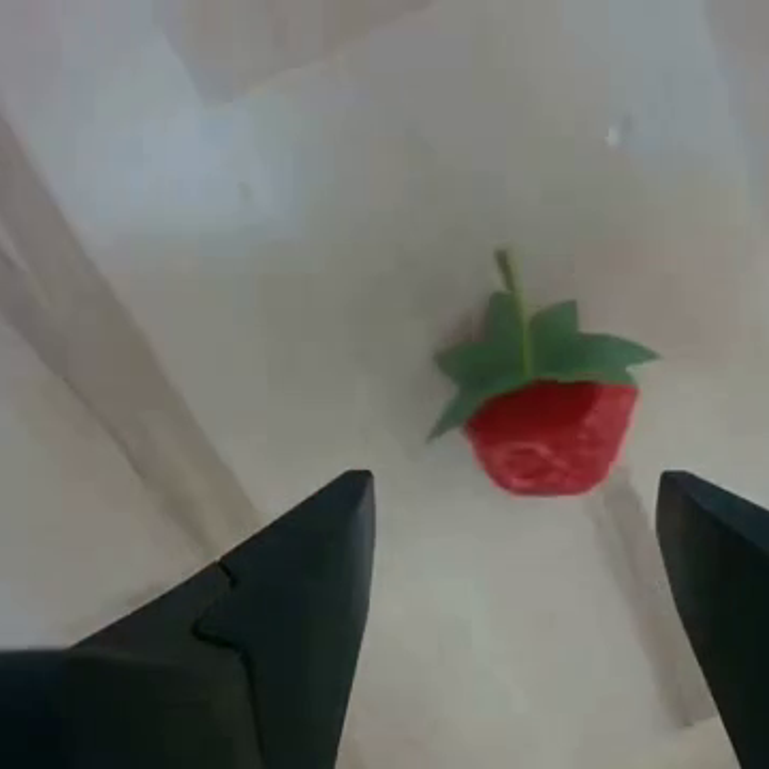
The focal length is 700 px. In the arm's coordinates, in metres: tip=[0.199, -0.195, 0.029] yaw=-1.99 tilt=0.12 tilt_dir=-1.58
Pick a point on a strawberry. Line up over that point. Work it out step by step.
Strawberry: pixel (541, 409)
Going straight down, the gripper lands at: (520, 462)
Error right in the picture ≈ 0.004 m
Error up in the picture ≈ 0.008 m
Picture right, in the arm's axes = (cos(yaw), sin(yaw)) = (cos(-1.99), sin(-1.99)) = (-0.407, -0.913)
Picture up, in the arm's axes = (-sin(yaw), cos(yaw)) = (0.913, -0.407)
Move = error right × picture right + error up × picture up = 0.004 × (-0.407, -0.913) + 0.008 × (0.913, -0.407) = (0.006, -0.007) m
Goal = tip + move = (0.199, -0.195) + (0.006, -0.007) = (0.205, -0.202) m
Length of the move = √(0.006² + (-0.007)²) = 0.009 m
Lined up to begin with (within 0.02 m)? 0.009 < 0.02, so yes
